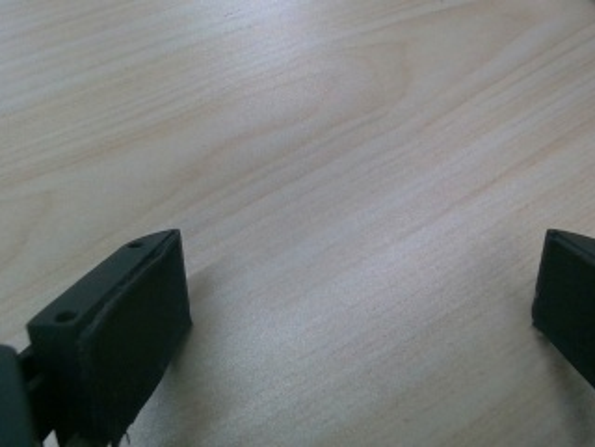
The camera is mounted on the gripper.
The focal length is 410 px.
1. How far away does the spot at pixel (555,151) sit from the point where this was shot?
Approx. 11.9 centimetres
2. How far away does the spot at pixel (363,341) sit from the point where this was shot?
Approx. 9.6 centimetres
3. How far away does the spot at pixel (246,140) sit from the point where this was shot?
Approx. 12.7 centimetres
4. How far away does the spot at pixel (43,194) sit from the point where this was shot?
Approx. 12.1 centimetres
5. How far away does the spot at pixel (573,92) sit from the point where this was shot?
Approx. 13.0 centimetres
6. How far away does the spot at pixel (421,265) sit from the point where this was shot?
Approx. 10.4 centimetres
